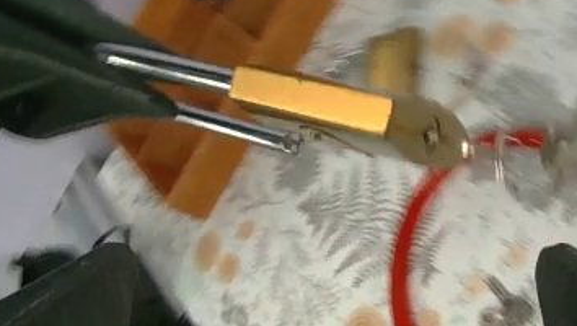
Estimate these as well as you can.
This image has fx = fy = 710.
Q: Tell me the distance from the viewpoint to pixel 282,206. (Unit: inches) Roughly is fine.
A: I'd estimate 24 in.
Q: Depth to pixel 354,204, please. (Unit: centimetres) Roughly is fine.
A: 56 cm, roughly.
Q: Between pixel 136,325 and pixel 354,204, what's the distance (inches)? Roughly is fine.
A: Estimated: 10 in.
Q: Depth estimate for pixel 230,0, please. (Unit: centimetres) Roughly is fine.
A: Approximately 70 cm.
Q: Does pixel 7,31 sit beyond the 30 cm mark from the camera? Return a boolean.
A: false
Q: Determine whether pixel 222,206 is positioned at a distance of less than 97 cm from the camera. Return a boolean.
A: true
